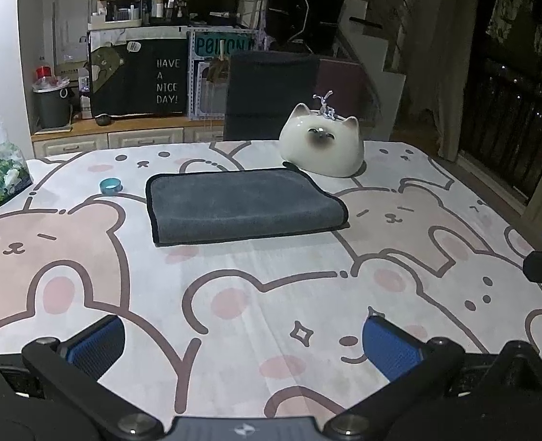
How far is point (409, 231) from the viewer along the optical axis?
595 mm

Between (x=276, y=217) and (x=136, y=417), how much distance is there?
1.569ft

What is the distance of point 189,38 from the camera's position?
1.929 meters

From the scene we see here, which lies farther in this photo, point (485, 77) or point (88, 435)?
point (485, 77)

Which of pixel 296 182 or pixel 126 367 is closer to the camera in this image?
pixel 126 367

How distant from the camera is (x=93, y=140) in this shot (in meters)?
2.026

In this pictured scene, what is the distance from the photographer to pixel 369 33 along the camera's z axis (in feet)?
7.150

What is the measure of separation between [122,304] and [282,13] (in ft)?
6.659

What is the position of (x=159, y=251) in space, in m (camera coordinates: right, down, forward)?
(-0.151, 0.042, 0.471)

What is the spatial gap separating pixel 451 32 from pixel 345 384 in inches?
128.12

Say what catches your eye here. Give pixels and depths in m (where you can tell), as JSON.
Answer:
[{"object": "white ceramic cat", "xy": [321, 147], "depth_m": 0.684}, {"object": "bear-print tablecloth", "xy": [60, 268], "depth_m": 0.413}, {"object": "small teal ring", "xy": [111, 184]}, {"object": "dark grey towel", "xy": [241, 204], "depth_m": 0.570}, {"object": "dark chair", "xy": [271, 94], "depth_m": 1.383}]

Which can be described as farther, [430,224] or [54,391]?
[430,224]

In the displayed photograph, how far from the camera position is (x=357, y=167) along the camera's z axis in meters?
0.722

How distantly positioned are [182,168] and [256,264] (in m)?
0.284

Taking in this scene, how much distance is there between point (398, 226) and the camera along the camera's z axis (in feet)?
1.982

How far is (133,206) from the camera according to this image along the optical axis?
0.547 meters

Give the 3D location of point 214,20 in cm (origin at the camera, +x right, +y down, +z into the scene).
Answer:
(-35.3, -134.8, 213.5)

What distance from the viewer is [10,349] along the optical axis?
0.986 ft
